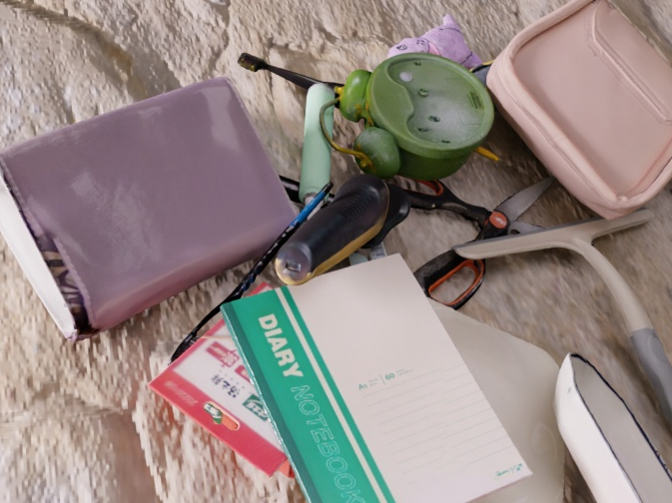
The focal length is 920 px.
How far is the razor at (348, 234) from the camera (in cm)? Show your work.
Edges: (283, 284), (392, 185)
Actual size across the line of sight ≈ 11.6 cm
Apparent size = √((392 - 283)² + (284 - 185)²) = 147 px
Depth = focal length × actual size / apparent size = 920 × 11.6 / 147 = 72.6 cm
